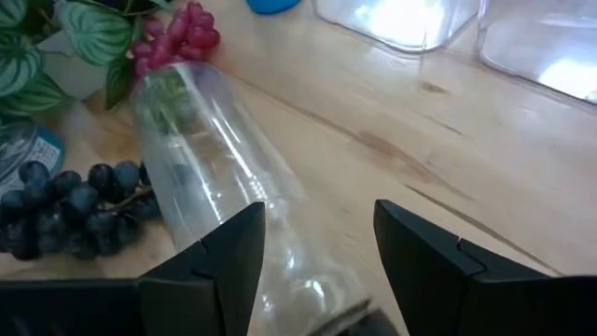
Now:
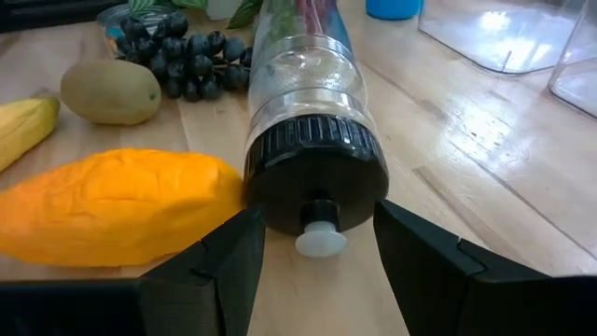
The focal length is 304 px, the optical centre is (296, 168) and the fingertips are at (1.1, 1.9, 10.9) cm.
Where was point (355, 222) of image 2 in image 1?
out of view
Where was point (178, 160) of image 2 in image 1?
out of view
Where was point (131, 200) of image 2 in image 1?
out of view
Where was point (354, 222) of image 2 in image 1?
out of view
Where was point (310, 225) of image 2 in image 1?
out of view
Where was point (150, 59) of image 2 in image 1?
[36, 244]
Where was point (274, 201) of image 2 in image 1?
out of view
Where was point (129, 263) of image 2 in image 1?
out of view
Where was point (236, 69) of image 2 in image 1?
[144, 204]
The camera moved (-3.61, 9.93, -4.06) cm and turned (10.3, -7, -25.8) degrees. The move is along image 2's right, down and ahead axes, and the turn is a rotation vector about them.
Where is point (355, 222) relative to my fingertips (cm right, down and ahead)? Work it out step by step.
Match in image 1: out of view, so can't triangulate
Depth by eye ≈ 14.8 cm
Right of the camera = (x − centre x) × depth ÷ focal length = (355 − 296) × 14.8 ÷ 304 = 2.9 cm
Down from the camera = (y − centre y) × depth ÷ focal length = (222 − 168) × 14.8 ÷ 304 = 2.6 cm
From the fingertips = (right, down, depth) − fingertips = (2.9, 2.6, 14.8) − (1.1, 1.9, 10.9) = (1.8, 0.7, 3.9) cm
Is that point where the fingertips would close? no
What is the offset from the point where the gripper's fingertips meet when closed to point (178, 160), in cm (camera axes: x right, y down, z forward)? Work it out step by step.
Match in image 1: out of view, so can't triangulate
Depth by eye ≈ 14.1 cm
Right of the camera = (x − centre x) × depth ÷ focal length = (178 − 296) × 14.1 ÷ 304 = -5.5 cm
Down from the camera = (y − centre y) × depth ÷ focal length = (160 − 168) × 14.1 ÷ 304 = -0.4 cm
From the fingertips = (right, down, depth) − fingertips = (-5.5, -0.4, 14.1) − (1.1, 1.9, 10.9) = (-6.6, -2.3, 3.2) cm
Is that point where the fingertips would close? no
